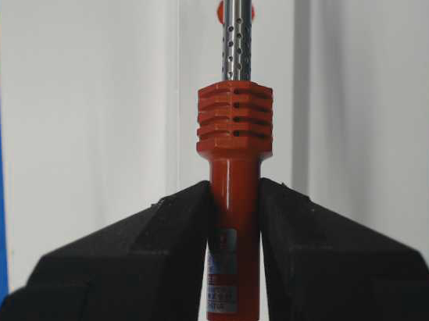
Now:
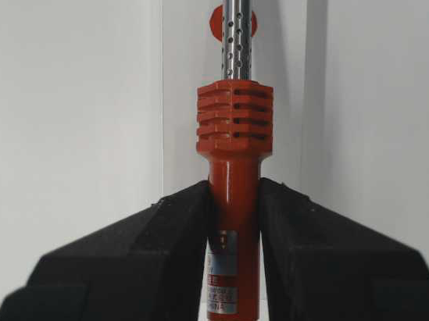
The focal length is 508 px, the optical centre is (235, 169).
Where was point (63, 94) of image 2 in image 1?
[97, 76]
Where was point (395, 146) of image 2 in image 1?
[372, 121]
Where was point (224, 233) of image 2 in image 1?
moved
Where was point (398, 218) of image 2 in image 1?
[376, 182]
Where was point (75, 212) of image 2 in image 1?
[105, 175]
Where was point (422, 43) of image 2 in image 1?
[392, 36]
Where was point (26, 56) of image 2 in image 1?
[68, 44]
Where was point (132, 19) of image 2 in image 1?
[155, 15]
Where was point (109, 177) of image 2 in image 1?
[133, 145]
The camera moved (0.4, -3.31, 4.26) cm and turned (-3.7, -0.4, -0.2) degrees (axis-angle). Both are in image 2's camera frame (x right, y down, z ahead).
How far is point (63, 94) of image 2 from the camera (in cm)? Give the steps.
Same point in image 1: (97, 76)
Lens distortion: small
Without the rotation = (97, 76) rotated by (3.7, 0.4, 0.2) degrees = (99, 41)
Shift in y = 41 − 94 = -53 px
Pixels from centre = 41 − 169 = -128 px
Depth = (focal length × move down − pixels from centre × move ahead) / shift = (508 × (-3.31) − (-128) × 4.26) / (-53) = (-1681.48 − (-545.28)) / (-53) = -1136.2 / (-53) = 21.4 cm
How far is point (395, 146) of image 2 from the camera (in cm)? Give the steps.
Same point in image 1: (372, 121)
Lens distortion: small
Without the rotation = (372, 121) rotated by (3.7, 0.4, 0.2) degrees = (377, 88)
Shift in y = 88 − 146 = -58 px
Pixels from centre = 88 − 169 = -81 px
Depth = (focal length × move down − pixels from centre × move ahead) / shift = (508 × (-3.31) − (-81) × 4.26) / (-58) = (-1681.48 − (-345.06)) / (-58) = -1336.42 / (-58) = 23.0 cm
